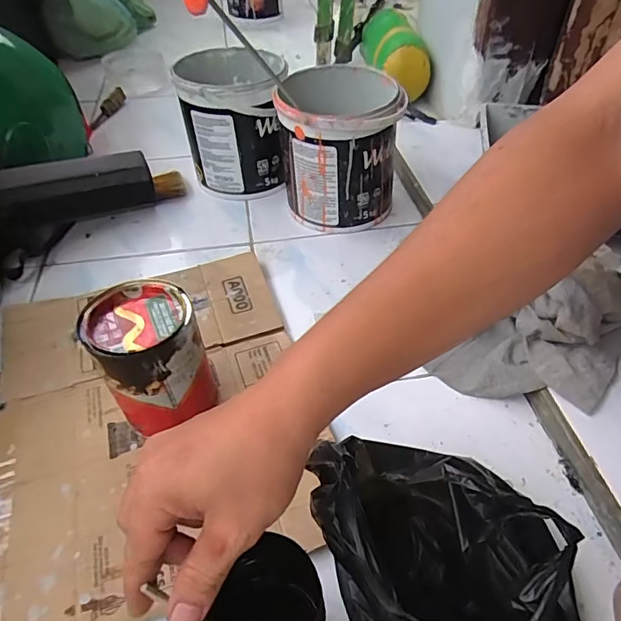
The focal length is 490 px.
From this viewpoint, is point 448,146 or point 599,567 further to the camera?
point 448,146

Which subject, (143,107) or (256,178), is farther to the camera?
(143,107)

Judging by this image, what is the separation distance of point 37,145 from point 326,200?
0.45 meters

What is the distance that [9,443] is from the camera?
20.67 inches

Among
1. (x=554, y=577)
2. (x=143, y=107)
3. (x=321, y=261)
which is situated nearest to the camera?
(x=554, y=577)

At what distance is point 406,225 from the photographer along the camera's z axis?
0.79m

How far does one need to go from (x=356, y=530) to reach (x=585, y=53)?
0.99 meters

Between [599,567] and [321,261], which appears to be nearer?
[599,567]

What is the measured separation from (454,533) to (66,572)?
0.34 meters

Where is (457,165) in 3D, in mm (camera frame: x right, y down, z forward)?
(266, -258, 868)

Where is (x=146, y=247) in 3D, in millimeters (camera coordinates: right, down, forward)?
(-247, -93, 773)

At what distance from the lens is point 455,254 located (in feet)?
0.80

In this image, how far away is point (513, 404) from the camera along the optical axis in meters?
0.53

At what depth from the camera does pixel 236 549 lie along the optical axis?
0.755 feet

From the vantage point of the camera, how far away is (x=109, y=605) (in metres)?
0.40

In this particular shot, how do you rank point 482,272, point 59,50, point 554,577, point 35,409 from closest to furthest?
point 482,272
point 554,577
point 35,409
point 59,50

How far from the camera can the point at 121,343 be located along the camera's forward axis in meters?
0.45

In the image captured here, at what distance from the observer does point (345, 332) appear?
0.24m

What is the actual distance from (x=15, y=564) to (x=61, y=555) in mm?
38

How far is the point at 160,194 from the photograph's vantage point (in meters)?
0.84

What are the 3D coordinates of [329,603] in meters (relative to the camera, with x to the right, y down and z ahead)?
(0.017, 0.248, 0.397)

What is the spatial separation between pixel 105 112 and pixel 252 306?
0.72 meters

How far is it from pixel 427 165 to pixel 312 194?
0.26 metres
